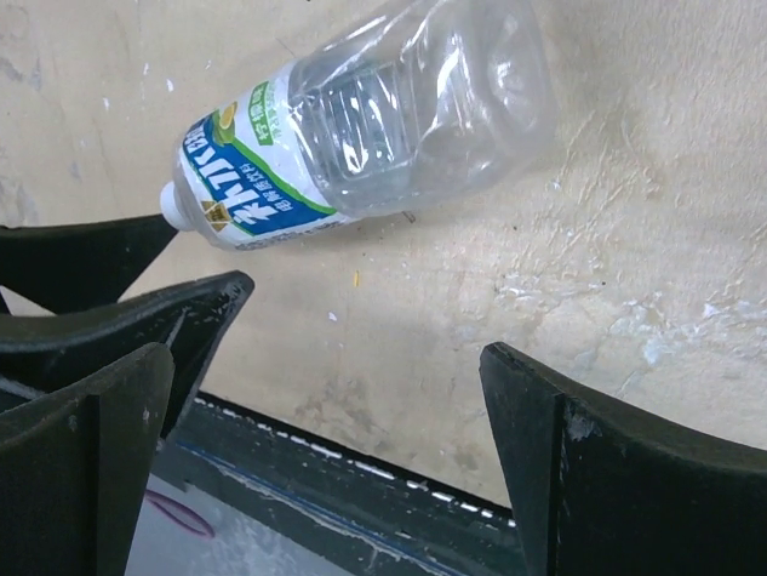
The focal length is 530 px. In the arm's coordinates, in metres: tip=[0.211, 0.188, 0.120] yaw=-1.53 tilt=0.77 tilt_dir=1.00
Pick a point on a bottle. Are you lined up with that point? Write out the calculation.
Bottle: pixel (390, 124)
Going straight down, the gripper lands at: (485, 240)
Gap right in the picture ≈ -0.013 m
Gap up in the picture ≈ 0.055 m
Picture right, in the arm's axes = (cos(yaw), sin(yaw)) = (cos(-1.53), sin(-1.53)) = (0.041, -0.999)
Picture up, in the arm's axes = (-sin(yaw), cos(yaw)) = (0.999, 0.041)
Move = gap right × picture right + gap up × picture up = -0.013 × (0.041, -0.999) + 0.055 × (0.999, 0.041) = (0.054, 0.015) m
Goal = tip + move = (0.211, 0.188) + (0.054, 0.015) = (0.265, 0.203) m
Distance to move = √(0.054² + 0.015²) = 0.056 m
Lined up (within 0.02 m)? 0.056 ≥ 0.02, so no
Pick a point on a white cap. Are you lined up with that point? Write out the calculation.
White cap: pixel (169, 205)
Going straight down, the gripper lands at: (485, 240)
Gap right in the picture ≈ -0.132 m
Gap up in the picture ≈ 0.006 m
Picture right, in the arm's axes = (cos(yaw), sin(yaw)) = (cos(-1.53), sin(-1.53)) = (0.041, -0.999)
Picture up, in the arm's axes = (-sin(yaw), cos(yaw)) = (0.999, 0.041)
Move = gap right × picture right + gap up × picture up = -0.132 × (0.041, -0.999) + 0.006 × (0.999, 0.041) = (0.001, 0.132) m
Goal = tip + move = (0.211, 0.188) + (0.001, 0.132) = (0.212, 0.320) m
Distance to move = √(0.001² + 0.132²) = 0.132 m
Lined up (within 0.02 m)? 0.132 ≥ 0.02, so no
